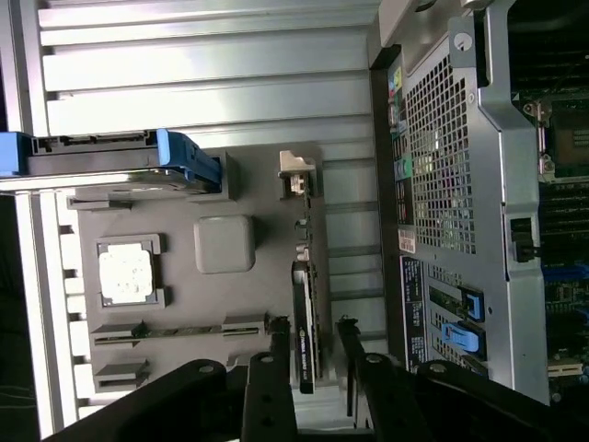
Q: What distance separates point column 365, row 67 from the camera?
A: Approx. 32.2 cm.
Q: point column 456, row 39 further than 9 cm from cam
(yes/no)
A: Yes.
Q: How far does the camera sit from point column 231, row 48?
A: Approx. 32.3 cm.
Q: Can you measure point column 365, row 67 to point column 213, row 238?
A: Approx. 22.9 cm.
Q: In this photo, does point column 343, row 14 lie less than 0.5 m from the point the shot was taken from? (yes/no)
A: Yes.
